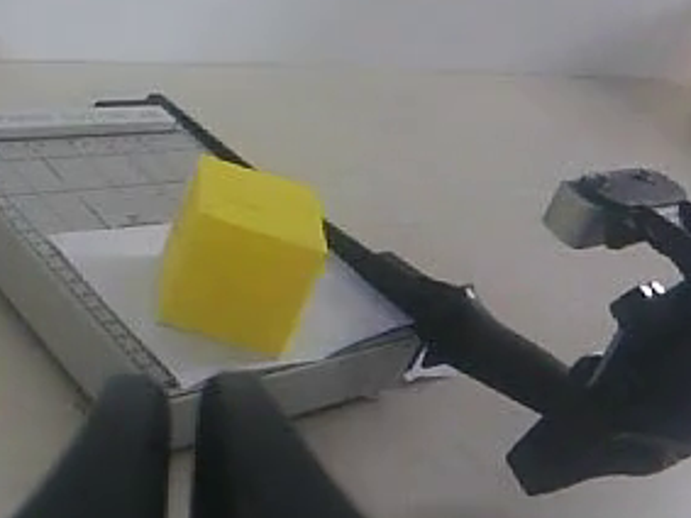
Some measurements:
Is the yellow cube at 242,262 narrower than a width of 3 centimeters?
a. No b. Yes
a

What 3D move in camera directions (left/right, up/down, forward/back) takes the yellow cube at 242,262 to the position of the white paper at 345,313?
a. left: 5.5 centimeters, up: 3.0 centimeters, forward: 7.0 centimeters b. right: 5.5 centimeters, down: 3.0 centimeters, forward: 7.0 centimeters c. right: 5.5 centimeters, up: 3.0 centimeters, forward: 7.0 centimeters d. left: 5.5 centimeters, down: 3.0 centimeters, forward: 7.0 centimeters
b

